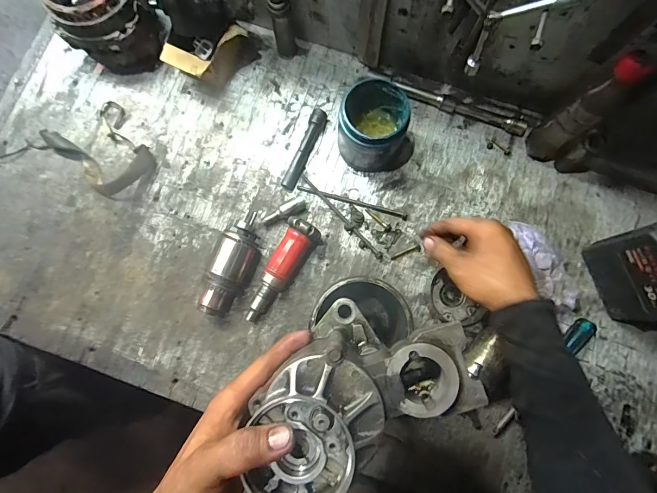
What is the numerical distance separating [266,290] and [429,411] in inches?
11.41

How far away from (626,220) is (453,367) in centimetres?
46.8

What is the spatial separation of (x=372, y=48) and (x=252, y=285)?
39.6 cm

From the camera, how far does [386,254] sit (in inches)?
21.29

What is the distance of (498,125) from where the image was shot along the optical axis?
0.577 m

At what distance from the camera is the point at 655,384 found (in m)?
0.511

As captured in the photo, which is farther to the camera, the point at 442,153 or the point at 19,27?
the point at 19,27

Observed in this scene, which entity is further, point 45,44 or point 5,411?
point 45,44

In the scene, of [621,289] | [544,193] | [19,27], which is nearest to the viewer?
[621,289]

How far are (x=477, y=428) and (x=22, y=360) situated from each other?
0.655 metres

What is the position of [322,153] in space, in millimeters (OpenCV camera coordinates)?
(-10, -143, 572)

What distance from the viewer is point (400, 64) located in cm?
58.4

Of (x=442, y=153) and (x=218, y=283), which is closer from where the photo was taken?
(x=218, y=283)

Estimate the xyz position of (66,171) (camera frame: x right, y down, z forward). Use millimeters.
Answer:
(-404, -116, 571)

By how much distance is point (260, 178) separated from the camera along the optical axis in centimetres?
56.4

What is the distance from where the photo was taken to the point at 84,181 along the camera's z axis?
56.3 cm

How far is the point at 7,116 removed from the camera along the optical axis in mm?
604

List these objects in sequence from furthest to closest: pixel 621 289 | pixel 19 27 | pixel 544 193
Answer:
1. pixel 19 27
2. pixel 544 193
3. pixel 621 289

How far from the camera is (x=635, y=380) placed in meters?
0.511

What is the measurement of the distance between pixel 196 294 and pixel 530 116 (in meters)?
0.581

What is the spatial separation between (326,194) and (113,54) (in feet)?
1.274

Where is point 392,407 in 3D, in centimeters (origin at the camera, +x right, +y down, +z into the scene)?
(4.8, 12.1, 27.7)

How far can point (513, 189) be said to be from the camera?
22.13 inches
